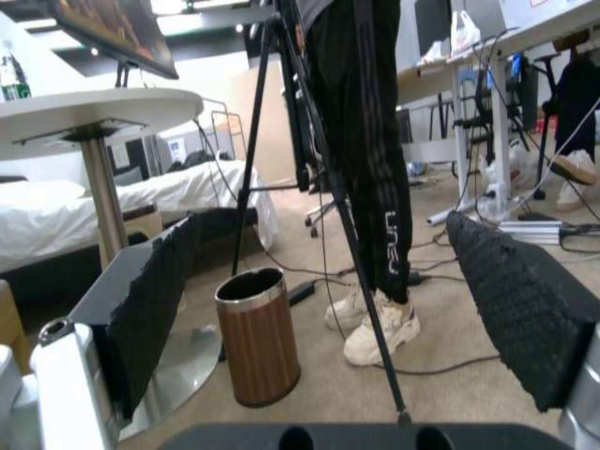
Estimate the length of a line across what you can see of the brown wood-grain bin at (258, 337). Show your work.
Actual size ≈ 20.2 cm
Opposite edges: (224, 344), (293, 331)
Apparent size = √((293 − 224)² + (344 − 331)²) = 70 px
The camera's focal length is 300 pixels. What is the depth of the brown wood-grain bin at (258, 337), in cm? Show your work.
Distance from the camera = focal length × actual size / apparent size = 300 × 20.2 / 70 = 86.6 cm
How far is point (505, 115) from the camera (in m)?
1.457
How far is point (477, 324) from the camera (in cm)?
93.3
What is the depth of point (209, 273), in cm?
199.1
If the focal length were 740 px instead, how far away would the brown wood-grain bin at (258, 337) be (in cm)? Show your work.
Distance from the camera = focal length × actual size / apparent size = 740 × 20.2 / 70 = 213.5 cm
